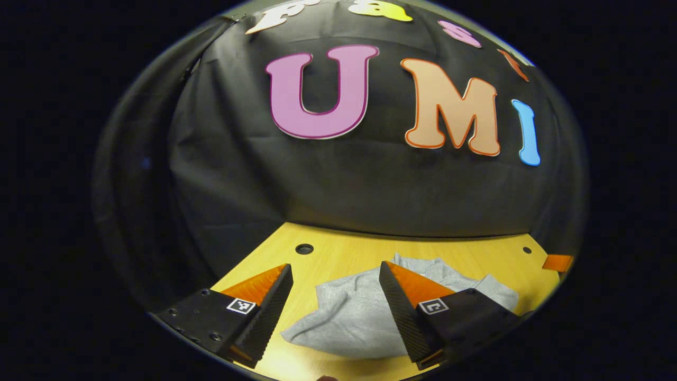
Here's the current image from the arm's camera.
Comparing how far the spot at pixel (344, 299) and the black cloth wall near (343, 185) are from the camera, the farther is the black cloth wall near (343, 185).
